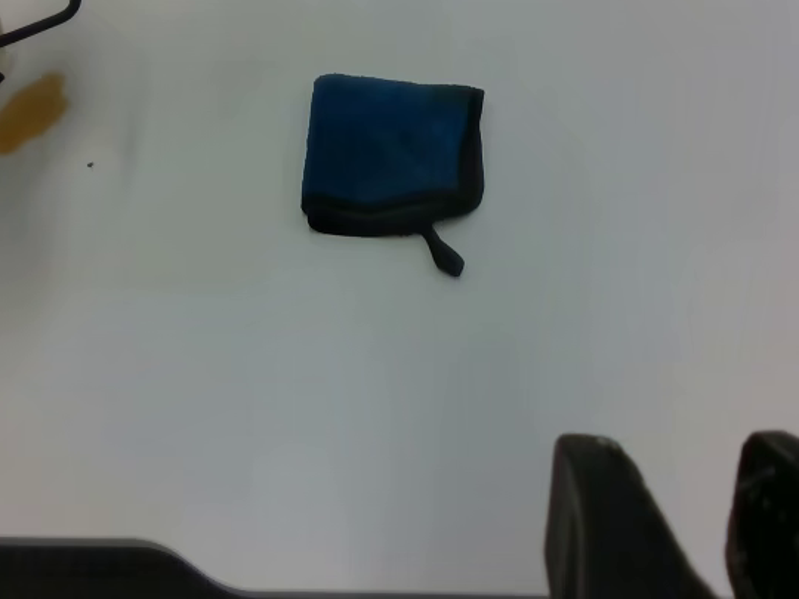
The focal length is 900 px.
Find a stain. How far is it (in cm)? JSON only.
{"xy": [22, 114], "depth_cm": 62.9}
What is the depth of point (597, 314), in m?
0.54
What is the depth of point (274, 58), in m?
0.65
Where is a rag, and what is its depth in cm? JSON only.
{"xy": [392, 154], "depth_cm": 58.2}
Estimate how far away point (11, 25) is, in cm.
67.4
